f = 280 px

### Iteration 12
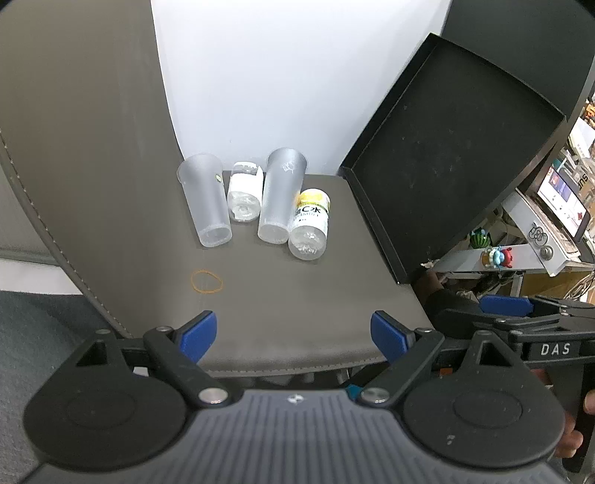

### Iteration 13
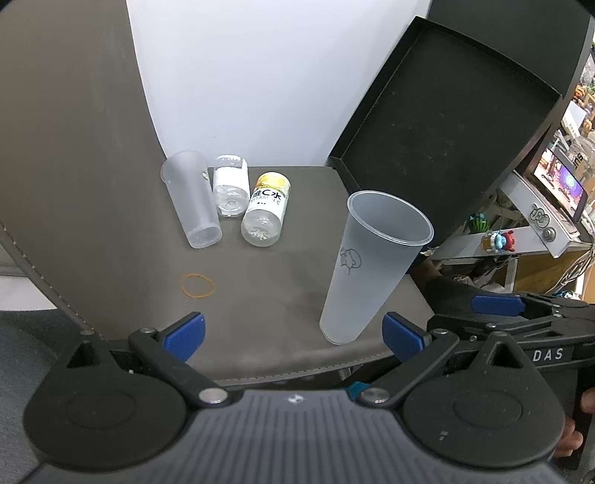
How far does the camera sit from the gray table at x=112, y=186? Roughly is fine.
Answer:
24 centimetres
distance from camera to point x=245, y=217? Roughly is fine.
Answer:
41 centimetres
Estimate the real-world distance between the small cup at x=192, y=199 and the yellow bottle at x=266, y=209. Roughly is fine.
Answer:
11 centimetres
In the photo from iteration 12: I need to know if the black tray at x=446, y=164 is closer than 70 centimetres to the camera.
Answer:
Yep
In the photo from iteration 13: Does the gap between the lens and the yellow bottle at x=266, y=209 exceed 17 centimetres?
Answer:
Yep
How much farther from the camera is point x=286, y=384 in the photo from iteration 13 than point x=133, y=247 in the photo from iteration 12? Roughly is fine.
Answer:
4 centimetres
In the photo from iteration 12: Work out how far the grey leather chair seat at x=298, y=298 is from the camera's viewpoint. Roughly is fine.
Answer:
42 centimetres
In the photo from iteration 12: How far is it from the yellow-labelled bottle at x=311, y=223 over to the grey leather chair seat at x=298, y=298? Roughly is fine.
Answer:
12 centimetres
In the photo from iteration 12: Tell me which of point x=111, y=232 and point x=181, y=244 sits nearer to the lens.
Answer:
Point x=111, y=232
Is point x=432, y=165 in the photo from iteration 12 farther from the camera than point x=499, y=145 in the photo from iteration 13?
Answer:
Yep
